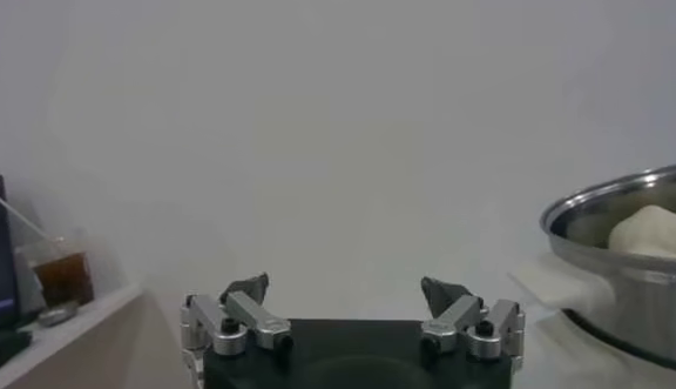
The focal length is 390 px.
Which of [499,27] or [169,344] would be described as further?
[169,344]

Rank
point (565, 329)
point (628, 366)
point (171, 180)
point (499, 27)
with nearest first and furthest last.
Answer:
1. point (628, 366)
2. point (565, 329)
3. point (499, 27)
4. point (171, 180)

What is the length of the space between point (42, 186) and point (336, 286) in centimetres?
55.0

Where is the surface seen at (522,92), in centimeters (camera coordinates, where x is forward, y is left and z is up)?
(60.6, -29.0, 16.1)

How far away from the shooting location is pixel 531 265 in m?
0.341

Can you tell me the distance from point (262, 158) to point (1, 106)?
47.1cm

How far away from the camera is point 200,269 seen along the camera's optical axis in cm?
67.7

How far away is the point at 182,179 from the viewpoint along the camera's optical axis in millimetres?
656

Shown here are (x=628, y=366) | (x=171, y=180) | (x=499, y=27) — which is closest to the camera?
(x=628, y=366)

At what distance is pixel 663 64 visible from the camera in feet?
1.926

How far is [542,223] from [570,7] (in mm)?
416

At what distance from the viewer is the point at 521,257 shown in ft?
2.106

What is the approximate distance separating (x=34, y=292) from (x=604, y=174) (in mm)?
971

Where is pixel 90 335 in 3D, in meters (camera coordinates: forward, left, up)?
(0.693, 0.451, -0.256)

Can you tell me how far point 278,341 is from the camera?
14.9 cm

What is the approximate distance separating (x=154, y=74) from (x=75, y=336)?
0.417 m

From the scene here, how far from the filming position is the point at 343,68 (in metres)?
0.617

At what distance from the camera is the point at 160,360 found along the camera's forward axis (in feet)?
2.323

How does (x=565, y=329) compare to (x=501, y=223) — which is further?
(x=501, y=223)

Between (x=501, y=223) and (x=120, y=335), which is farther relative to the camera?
(x=120, y=335)

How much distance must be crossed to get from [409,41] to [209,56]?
32.4 centimetres

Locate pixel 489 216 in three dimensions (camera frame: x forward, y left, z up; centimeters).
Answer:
(63.6, -24.8, -3.6)

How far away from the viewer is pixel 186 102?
2.091 ft
